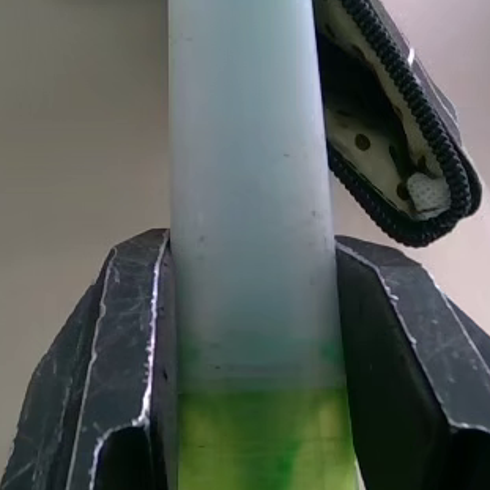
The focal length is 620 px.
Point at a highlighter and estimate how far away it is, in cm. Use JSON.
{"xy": [240, 167], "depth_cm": 8.8}
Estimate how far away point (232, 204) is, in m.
0.09
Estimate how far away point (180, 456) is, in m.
0.08
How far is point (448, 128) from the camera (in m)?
0.13
